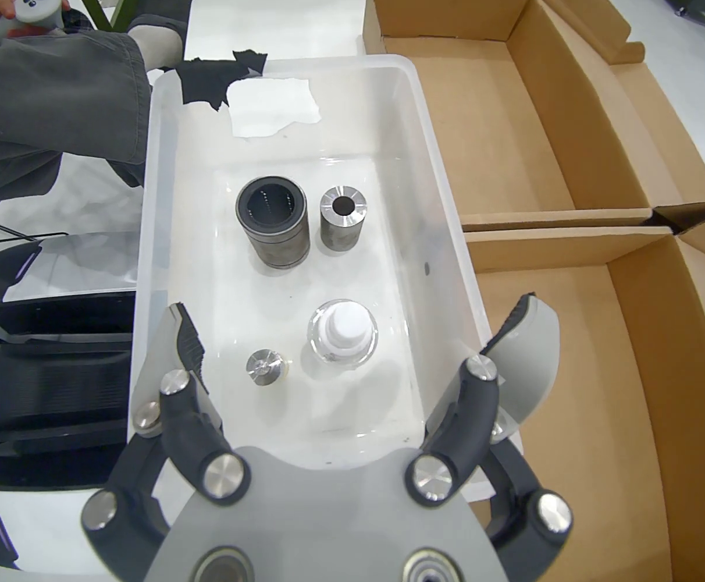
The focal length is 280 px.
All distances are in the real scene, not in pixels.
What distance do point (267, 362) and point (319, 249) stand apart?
11.9 centimetres

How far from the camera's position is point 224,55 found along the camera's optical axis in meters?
0.324

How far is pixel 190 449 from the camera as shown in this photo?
6.6cm

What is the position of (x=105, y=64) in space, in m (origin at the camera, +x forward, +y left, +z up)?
(0.321, 0.327, 0.300)

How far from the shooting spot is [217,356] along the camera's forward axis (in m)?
0.233

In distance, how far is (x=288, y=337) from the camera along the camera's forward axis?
0.798 ft

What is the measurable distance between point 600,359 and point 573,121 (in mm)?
251

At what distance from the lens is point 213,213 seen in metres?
0.267

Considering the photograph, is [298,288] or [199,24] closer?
[298,288]

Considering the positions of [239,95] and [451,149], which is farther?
[451,149]

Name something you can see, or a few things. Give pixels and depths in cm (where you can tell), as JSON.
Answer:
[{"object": "smaller steel cylinder", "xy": [342, 218], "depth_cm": 22.0}, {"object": "clear plastic bin", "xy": [444, 181]}, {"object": "large dark bearing sleeve", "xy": [271, 221]}, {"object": "small metal knob", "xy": [265, 365], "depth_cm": 18.9}, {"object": "clear ring", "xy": [342, 335]}]

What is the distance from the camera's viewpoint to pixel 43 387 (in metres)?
0.433

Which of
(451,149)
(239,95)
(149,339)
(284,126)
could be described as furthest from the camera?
(451,149)

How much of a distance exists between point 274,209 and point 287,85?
3.81 inches

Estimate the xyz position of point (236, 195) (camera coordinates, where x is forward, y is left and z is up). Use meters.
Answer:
(0.273, 0.118, 0.095)

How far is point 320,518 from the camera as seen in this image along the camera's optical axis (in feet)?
0.170

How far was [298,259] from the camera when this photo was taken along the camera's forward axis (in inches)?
9.78

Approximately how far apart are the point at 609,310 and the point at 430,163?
24.5cm
